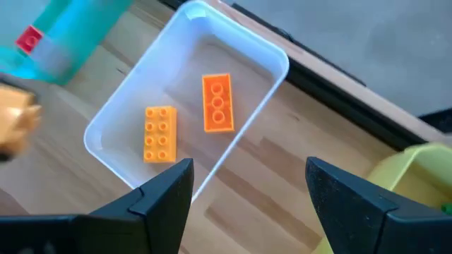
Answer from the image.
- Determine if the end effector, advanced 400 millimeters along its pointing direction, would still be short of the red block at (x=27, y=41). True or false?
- false
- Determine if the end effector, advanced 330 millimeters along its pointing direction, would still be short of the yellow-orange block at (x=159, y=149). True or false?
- false
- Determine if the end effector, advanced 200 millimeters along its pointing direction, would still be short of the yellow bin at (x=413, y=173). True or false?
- false
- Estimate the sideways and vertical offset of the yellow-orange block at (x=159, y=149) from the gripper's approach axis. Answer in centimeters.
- left by 9.1 centimeters, down by 5.7 centimeters
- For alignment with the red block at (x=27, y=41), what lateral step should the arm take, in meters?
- left by 0.278 meters
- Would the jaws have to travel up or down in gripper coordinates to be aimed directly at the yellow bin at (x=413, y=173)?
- down
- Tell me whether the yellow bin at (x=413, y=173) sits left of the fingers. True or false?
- false
